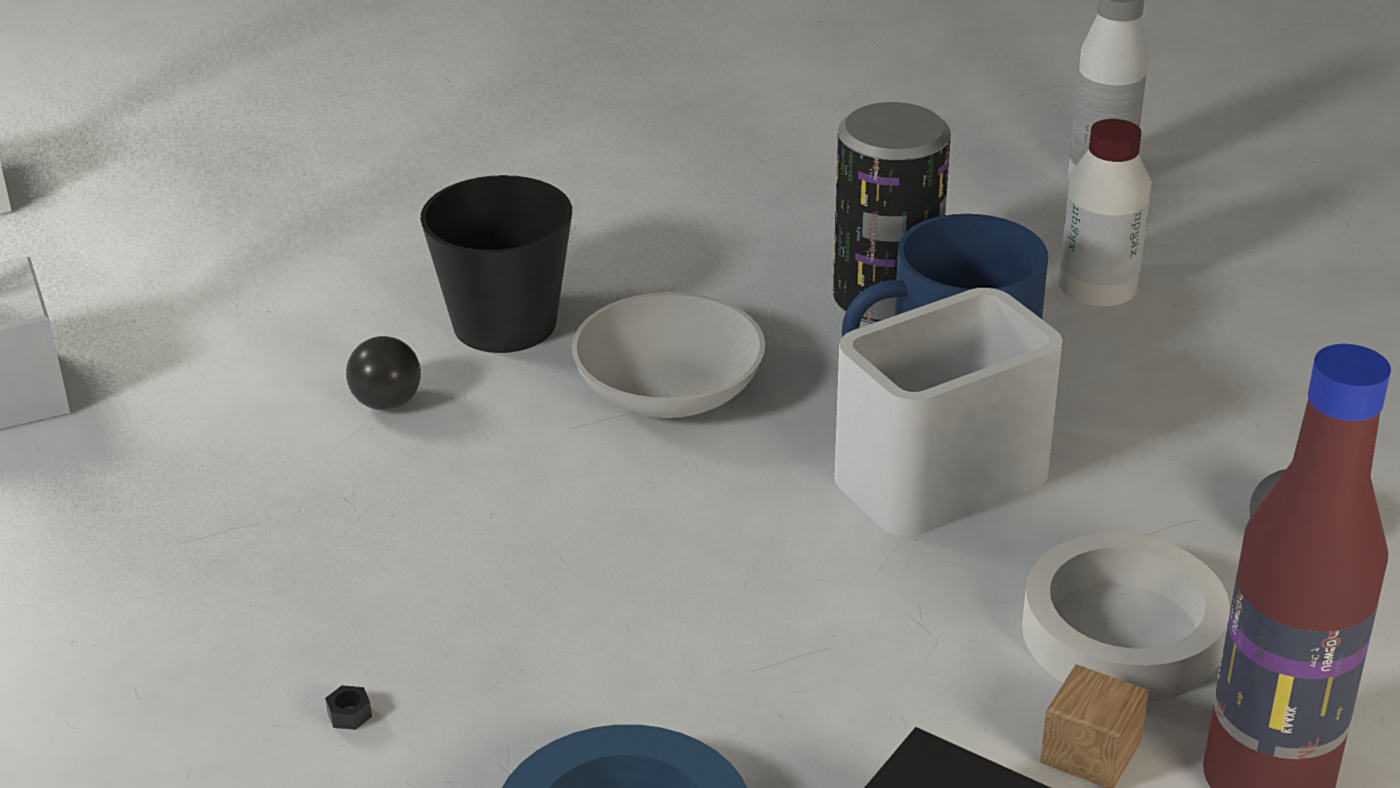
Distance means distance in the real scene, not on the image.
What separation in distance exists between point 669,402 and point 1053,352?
215mm

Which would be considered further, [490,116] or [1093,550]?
[490,116]

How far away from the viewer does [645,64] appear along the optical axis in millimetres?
1588

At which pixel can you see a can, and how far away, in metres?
(884, 193), 1.242 metres

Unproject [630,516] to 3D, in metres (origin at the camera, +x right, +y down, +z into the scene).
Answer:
(-0.037, 0.066, 1.151)

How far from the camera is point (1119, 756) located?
3.190 ft

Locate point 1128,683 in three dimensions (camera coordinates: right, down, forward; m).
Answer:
(0.198, 0.134, 0.989)

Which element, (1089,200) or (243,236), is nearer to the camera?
(1089,200)

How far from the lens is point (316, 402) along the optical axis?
48.81 inches

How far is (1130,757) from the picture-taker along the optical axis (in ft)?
3.267

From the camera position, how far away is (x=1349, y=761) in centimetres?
99.7

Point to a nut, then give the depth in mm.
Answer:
(348, 700), 1031 mm

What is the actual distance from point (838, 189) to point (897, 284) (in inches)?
3.60

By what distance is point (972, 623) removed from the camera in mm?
1078

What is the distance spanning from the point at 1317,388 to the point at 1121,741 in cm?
20.1

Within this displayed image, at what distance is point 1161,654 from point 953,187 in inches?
19.36

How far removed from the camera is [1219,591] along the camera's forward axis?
1060mm

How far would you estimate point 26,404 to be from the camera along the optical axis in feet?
3.990

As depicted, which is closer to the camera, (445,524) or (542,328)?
(445,524)
